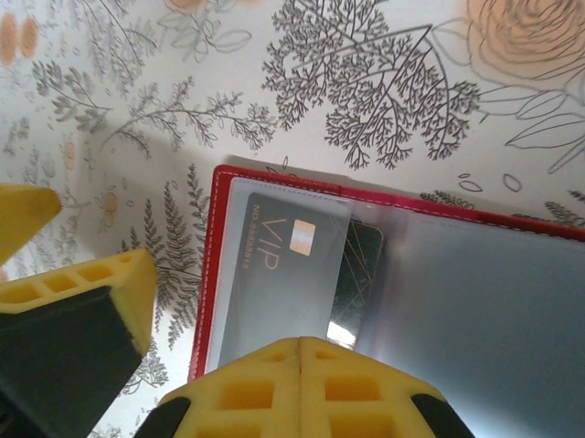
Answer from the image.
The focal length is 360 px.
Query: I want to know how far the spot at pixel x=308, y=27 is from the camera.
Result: Estimated at 12.9 centimeters.
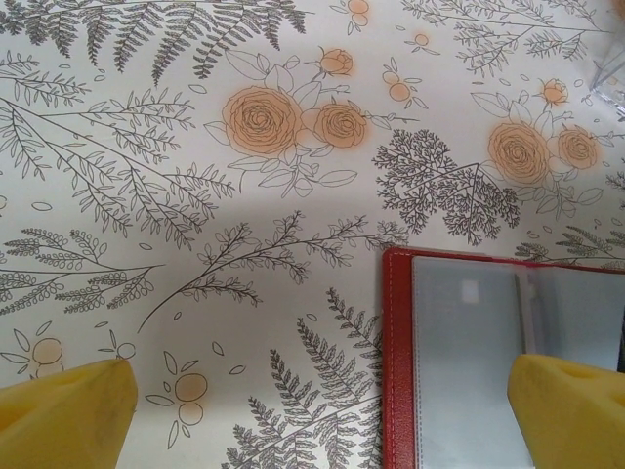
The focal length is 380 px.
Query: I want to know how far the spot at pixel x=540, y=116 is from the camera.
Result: Estimated at 22.9 centimeters.
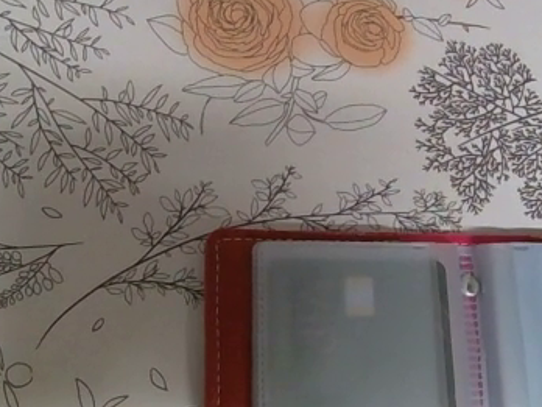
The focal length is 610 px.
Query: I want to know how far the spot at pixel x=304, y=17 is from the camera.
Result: Estimated at 19.7 centimeters.
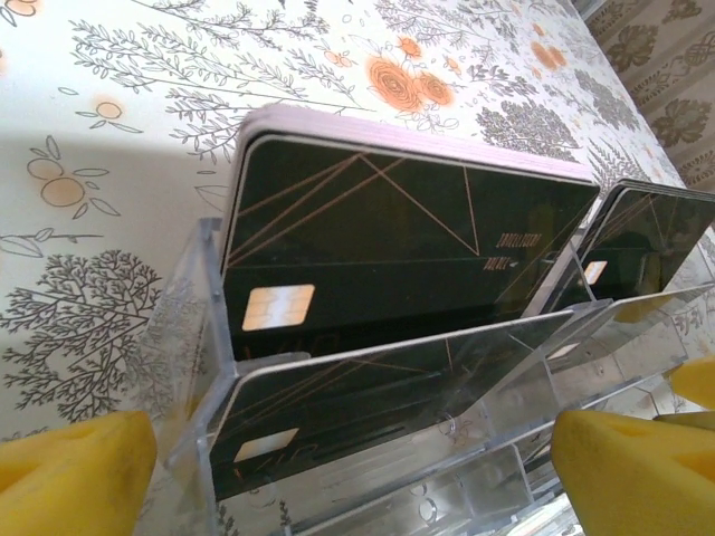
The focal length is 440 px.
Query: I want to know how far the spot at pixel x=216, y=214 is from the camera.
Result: Estimated at 17.7 centimeters.
